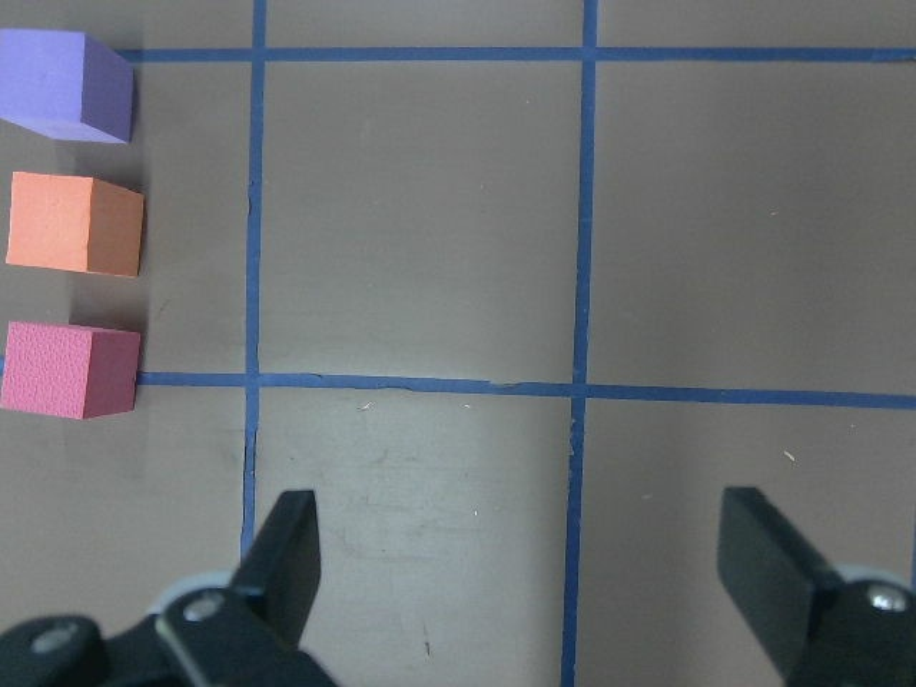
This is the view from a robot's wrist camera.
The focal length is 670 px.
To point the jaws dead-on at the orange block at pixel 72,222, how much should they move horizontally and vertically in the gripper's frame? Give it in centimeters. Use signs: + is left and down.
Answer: +27.9, -5.7
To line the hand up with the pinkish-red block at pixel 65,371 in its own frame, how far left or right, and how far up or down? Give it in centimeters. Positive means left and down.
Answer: +28.5, +3.9
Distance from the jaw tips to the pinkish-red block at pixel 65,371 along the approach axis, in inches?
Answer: 10.8
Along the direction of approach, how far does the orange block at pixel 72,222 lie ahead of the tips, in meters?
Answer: 0.291
